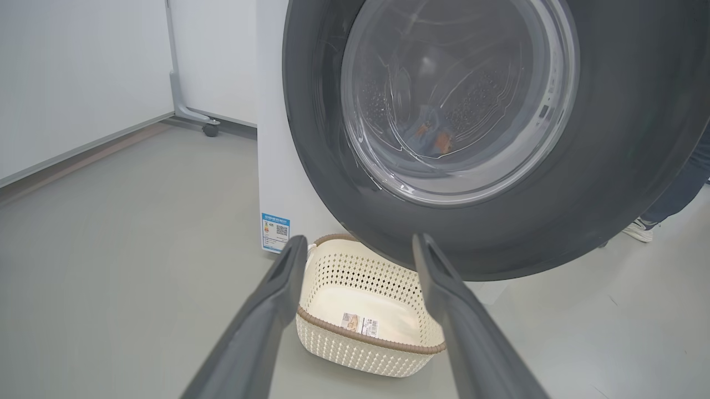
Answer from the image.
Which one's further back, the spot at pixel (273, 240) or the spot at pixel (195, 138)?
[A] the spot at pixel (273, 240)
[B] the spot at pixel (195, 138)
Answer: B
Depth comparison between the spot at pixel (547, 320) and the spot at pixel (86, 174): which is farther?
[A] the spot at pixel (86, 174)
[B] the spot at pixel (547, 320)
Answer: A
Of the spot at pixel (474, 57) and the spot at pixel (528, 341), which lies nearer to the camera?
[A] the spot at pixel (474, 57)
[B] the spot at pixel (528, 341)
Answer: A
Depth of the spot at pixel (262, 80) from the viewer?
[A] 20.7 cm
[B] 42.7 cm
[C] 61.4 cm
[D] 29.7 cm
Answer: B
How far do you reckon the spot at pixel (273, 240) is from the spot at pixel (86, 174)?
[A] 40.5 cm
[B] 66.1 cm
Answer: B
